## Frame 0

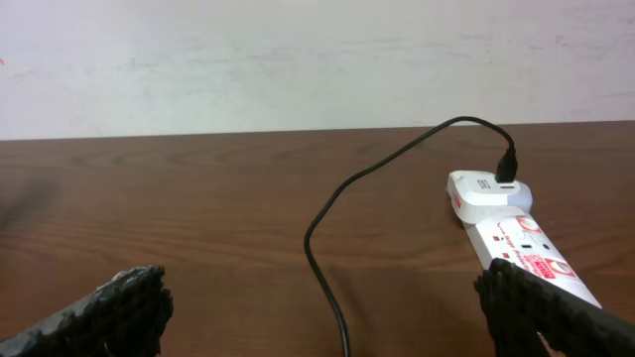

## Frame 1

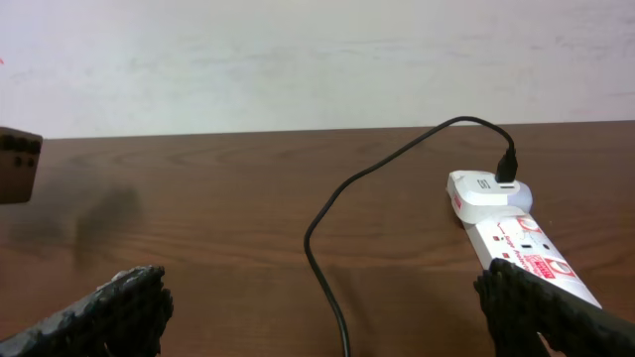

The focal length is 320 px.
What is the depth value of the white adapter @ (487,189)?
about 314 mm

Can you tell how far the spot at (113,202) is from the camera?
about 465 mm

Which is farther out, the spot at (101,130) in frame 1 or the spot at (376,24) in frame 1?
the spot at (101,130) in frame 1

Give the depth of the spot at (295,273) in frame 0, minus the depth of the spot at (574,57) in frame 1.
-198 mm

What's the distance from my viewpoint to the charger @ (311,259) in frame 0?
about 332 mm

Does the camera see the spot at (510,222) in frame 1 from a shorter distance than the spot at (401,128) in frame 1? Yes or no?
yes

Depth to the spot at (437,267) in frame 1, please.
about 308 mm

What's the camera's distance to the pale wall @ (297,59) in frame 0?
about 559 mm

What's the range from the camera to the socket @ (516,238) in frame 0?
about 299 mm

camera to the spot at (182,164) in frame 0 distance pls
about 547 mm

